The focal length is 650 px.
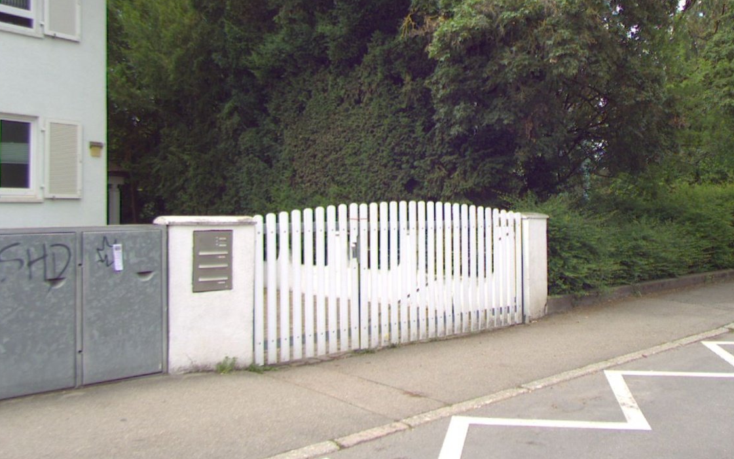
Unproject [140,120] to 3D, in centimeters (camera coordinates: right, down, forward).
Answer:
(-717, -334, 2090)

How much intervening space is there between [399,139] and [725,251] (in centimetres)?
638

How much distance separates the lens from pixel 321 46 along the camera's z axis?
11972 mm

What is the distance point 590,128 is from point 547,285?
6.44m

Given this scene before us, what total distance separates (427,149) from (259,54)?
477cm

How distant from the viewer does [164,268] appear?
5589 millimetres

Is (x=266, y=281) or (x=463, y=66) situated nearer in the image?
(x=266, y=281)

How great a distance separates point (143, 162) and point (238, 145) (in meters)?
4.30

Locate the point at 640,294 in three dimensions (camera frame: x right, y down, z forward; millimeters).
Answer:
(4022, 920, 9429)

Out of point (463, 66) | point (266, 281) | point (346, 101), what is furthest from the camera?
point (346, 101)

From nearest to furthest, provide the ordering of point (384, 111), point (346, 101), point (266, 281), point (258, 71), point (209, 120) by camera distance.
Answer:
point (266, 281) < point (384, 111) < point (346, 101) < point (258, 71) < point (209, 120)

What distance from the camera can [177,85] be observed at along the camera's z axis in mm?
16447

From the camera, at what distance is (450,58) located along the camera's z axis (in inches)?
389

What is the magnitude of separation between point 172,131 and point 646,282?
13.2 meters

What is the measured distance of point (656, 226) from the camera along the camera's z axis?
10774 millimetres

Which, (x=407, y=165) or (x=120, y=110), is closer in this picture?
(x=407, y=165)

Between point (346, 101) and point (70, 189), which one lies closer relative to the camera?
point (346, 101)

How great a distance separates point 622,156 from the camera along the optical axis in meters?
11.2

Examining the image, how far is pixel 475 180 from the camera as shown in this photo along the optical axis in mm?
9894

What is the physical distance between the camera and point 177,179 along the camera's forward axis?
18182 millimetres

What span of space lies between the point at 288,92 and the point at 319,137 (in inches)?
57.4

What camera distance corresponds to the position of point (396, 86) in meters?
10.8

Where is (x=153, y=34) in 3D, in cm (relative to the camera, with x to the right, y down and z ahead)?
(-552, -488, 1689)
